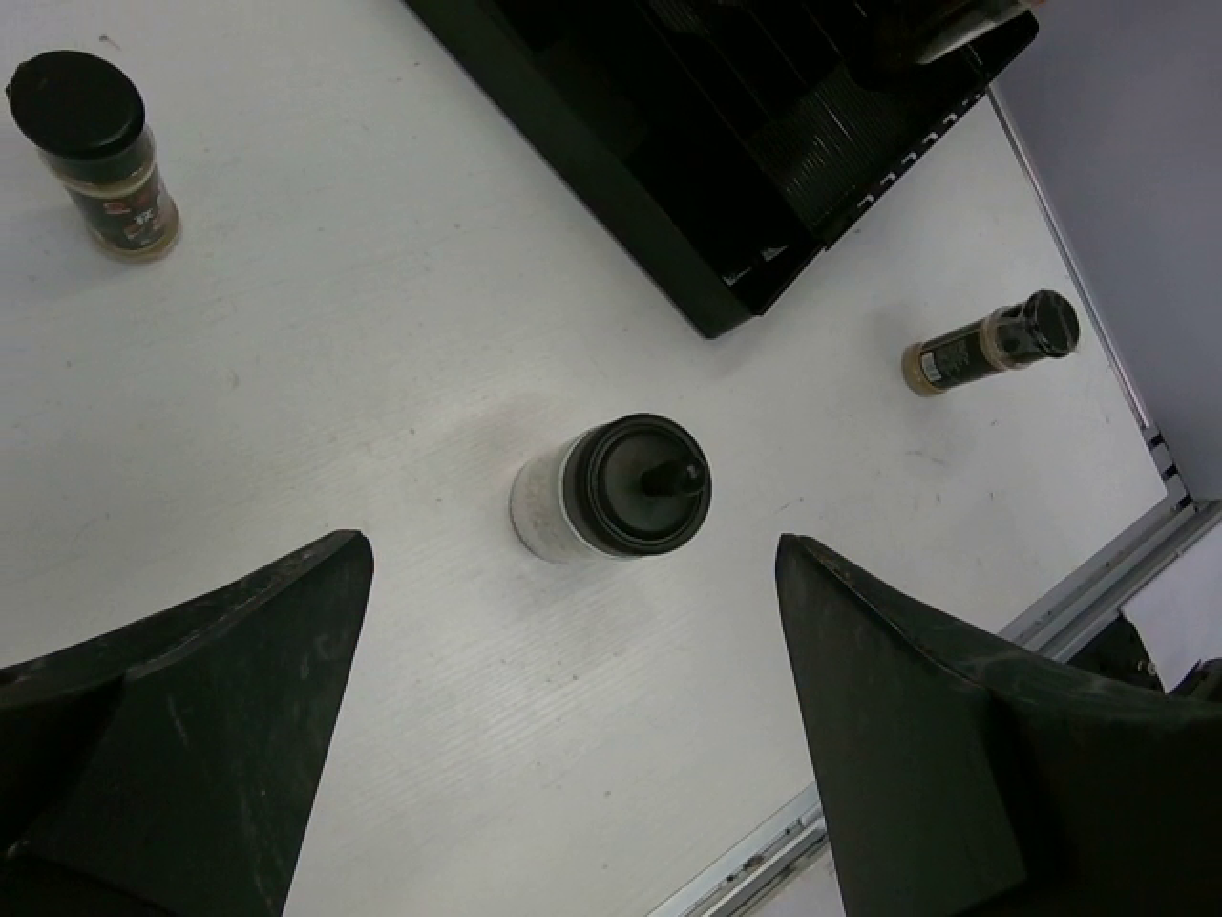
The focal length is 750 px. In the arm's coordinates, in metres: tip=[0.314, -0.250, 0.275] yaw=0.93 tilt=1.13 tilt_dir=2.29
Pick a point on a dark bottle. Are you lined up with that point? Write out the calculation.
Dark bottle: pixel (96, 153)
Spot straight below the gripper: (392, 593)
Offset right in the picture ≈ -0.127 m
Offset up in the picture ≈ 0.150 m
Picture right, in the arm's axes = (cos(yaw), sin(yaw)) = (cos(0.93), sin(0.93)) = (0.598, 0.802)
Picture up, in the arm's axes = (-sin(yaw), cos(yaw)) = (-0.802, 0.598)
Move = offset right × picture right + offset up × picture up = -0.127 × (0.598, 0.802) + 0.150 × (-0.802, 0.598) = (-0.196, -0.012) m
Target = tip + move = (0.314, -0.250) + (-0.196, -0.012) = (0.118, -0.262) m
Distance to move = √((-0.196)² + (-0.012)²) = 0.196 m
Lined up (within 0.02 m)? 0.196 ≥ 0.02, so no
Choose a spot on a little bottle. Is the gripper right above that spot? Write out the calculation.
Little bottle: pixel (990, 344)
Spot straight below the gripper: (392, 593)
Offset right in the picture ≈ 0.338 m
Offset up in the picture ≈ 0.152 m
Picture right, in the arm's axes = (cos(yaw), sin(yaw)) = (cos(0.93), sin(0.93)) = (0.598, 0.802)
Picture up, in the arm's axes = (-sin(yaw), cos(yaw)) = (-0.802, 0.598)
Move = offset right × picture right + offset up × picture up = 0.338 × (0.598, 0.802) + 0.152 × (-0.802, 0.598) = (0.080, 0.362) m
Target = tip + move = (0.314, -0.250) + (0.080, 0.362) = (0.394, 0.112) m
Distance to move = √(0.080² + 0.362²) = 0.371 m
Lined up (within 0.02 m)? 0.371 ≥ 0.02, so no
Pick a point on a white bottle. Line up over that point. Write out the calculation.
White bottle: pixel (611, 488)
Spot straight below the gripper: (392, 593)
Offset right in the picture ≈ 0.072 m
Offset up in the picture ≈ 0.041 m
Picture right, in the arm's axes = (cos(yaw), sin(yaw)) = (cos(0.93), sin(0.93)) = (0.598, 0.802)
Picture up, in the arm's axes = (-sin(yaw), cos(yaw)) = (-0.802, 0.598)
Move = offset right × picture right + offset up × picture up = 0.072 × (0.598, 0.802) + 0.041 × (-0.802, 0.598) = (0.010, 0.082) m
Target = tip + move = (0.314, -0.250) + (0.010, 0.082) = (0.324, -0.168) m
Distance to move = √(0.010² + 0.082²) = 0.083 m
Lined up already (within 0.02 m)? 0.083 ≥ 0.02, so no
